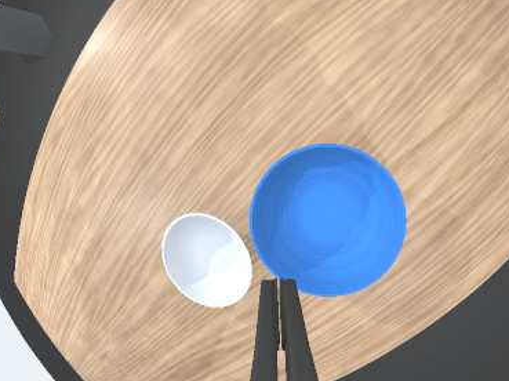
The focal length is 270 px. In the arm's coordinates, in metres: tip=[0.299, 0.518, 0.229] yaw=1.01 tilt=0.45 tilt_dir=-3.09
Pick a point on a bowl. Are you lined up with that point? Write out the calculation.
Bowl: pixel (327, 220)
Going straight down, the gripper lands at: (312, 212)
Error right in the image ≈ 0.016 m
Error up in the image ≈ -0.007 m
Image right, in the arm's axes = (cos(yaw), sin(yaw)) = (cos(1.01), sin(1.01)) = (0.532, 0.847)
Image up, in the arm's axes = (-sin(yaw), cos(yaw)) = (-0.847, 0.532)
Move = error right * image right + error up * image up = 0.016 * (0.532, 0.847) + (-0.007) * (-0.847, 0.532) = (0.014, 0.010) m
Target = tip + move = (0.299, 0.518) + (0.014, 0.010) = (0.313, 0.528) m
Distance to move = sqrt(0.014^2 + 0.010^2) = 0.017 m
Lined up (within 0.02 m)? 0.017 < 0.02, so yes
